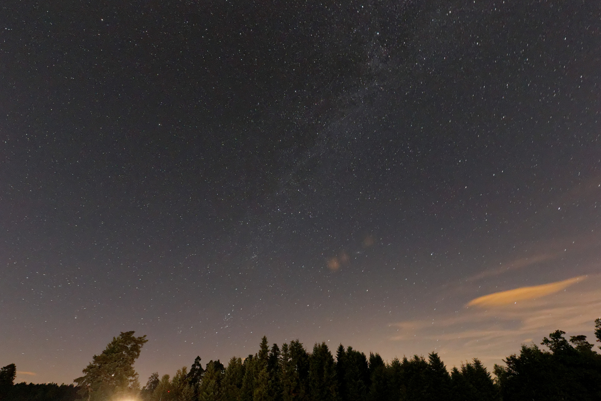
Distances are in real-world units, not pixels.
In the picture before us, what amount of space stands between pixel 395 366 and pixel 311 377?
59.5 feet

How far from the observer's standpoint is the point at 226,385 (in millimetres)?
58500

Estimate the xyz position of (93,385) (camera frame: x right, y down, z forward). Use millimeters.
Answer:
(-44240, 39567, 60344)

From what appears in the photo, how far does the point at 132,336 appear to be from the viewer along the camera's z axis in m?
69.1

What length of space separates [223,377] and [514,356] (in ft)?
192

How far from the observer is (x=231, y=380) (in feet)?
196

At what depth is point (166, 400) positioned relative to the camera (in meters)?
66.9

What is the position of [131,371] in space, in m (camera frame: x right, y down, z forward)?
(-40.05, 40.66, 67.12)

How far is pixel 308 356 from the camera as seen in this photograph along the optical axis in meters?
56.9

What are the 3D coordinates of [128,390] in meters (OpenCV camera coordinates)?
(-40.12, 44.19, 65.94)

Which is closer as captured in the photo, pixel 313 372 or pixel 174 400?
pixel 313 372

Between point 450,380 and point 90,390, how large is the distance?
69.4m

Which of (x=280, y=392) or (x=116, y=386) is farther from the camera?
(x=116, y=386)

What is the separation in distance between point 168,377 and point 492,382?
7351 centimetres

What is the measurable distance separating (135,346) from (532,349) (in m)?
84.2

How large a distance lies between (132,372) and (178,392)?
12.2m

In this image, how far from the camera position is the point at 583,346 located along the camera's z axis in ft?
227

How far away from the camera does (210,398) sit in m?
57.2

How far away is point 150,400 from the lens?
73.4m

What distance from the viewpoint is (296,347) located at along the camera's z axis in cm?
5716
